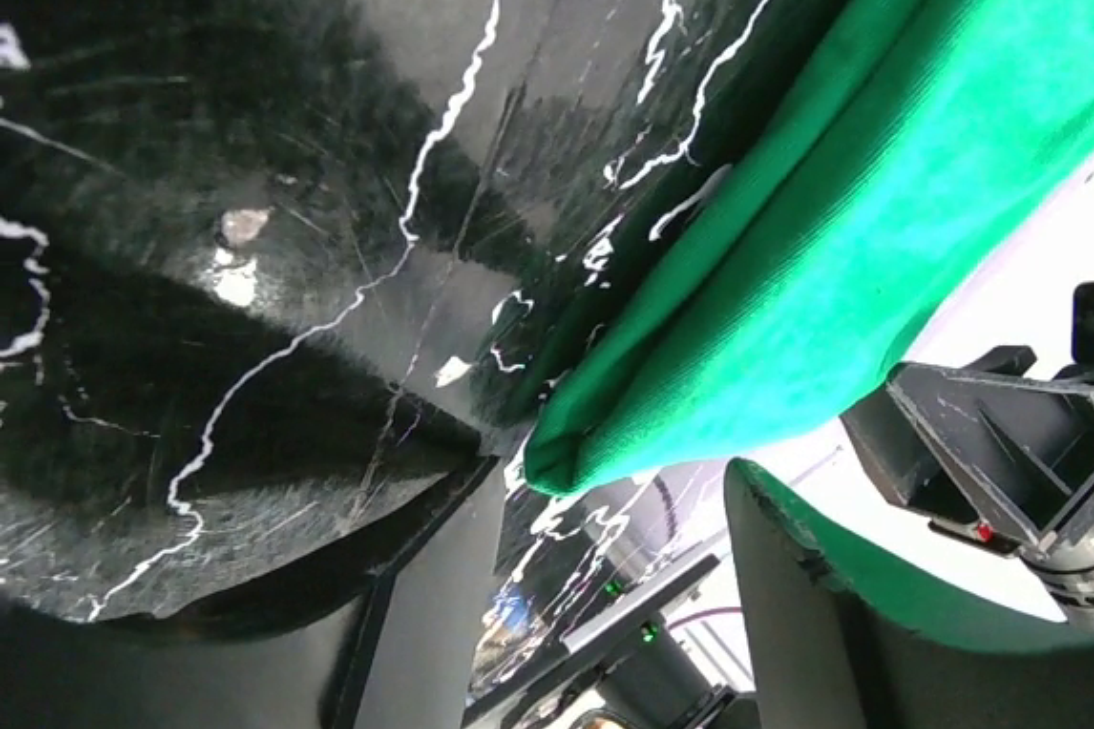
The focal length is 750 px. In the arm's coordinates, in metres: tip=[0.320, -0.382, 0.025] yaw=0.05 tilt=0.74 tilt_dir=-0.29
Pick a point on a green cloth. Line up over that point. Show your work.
Green cloth: at (957, 14)
Where the gripper would land: (604, 466)
Offset right in the picture ≈ 0.064 m
Offset up in the picture ≈ 0.073 m
Picture right, in the arm's axes = (cos(yaw), sin(yaw)) = (cos(0.05), sin(0.05)) = (0.999, 0.050)
Picture up, in the arm's axes = (-sin(yaw), cos(yaw)) = (-0.050, 0.999)
Move = offset right · picture right + offset up · picture up = 0.064 · (0.999, 0.050) + 0.073 · (-0.050, 0.999) = (0.060, 0.076) m
Target = tip + move = (0.320, -0.382) + (0.060, 0.076) = (0.380, -0.306) m
Length of the move = √(0.060² + 0.076²) = 0.097 m
Already lined up (within 0.02 m)? 0.097 ≥ 0.02, so no
